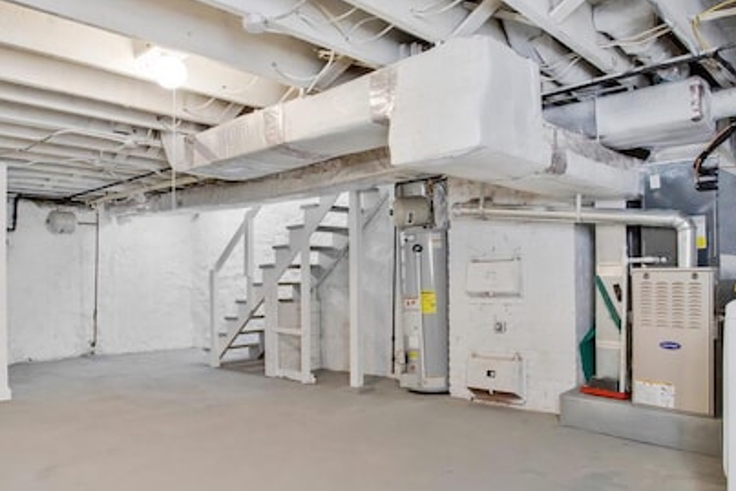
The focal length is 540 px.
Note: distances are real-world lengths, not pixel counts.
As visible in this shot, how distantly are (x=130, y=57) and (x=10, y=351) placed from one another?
5.44 metres

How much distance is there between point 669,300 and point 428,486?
6.23 ft

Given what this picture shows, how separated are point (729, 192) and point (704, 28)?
1.82 metres

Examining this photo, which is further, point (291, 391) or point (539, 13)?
point (291, 391)

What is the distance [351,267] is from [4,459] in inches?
117

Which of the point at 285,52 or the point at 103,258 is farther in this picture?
the point at 103,258

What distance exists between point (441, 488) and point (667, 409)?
1.65 meters

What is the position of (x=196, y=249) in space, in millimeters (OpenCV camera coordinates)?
(-2673, 72, 8376)

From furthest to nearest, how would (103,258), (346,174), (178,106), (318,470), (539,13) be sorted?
(103,258) → (346,174) → (178,106) → (318,470) → (539,13)

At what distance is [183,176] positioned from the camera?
5.72m

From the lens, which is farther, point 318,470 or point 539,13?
point 318,470

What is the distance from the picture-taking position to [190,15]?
2.49m

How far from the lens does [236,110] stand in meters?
3.75

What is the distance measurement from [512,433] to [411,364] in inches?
55.3

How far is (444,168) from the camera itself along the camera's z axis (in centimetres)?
241

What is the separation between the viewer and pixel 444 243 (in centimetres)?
480

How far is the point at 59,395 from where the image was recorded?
475 cm

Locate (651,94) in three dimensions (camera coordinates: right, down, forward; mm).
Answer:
(1521, -809, 3033)

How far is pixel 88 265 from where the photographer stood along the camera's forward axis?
24.4ft

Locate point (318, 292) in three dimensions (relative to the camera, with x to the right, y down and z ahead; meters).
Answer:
(-0.57, 0.55, 6.19)

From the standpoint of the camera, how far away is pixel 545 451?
3.14 m

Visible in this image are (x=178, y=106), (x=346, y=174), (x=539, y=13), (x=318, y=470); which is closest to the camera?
(x=539, y=13)

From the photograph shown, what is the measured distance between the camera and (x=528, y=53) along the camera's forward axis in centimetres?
272
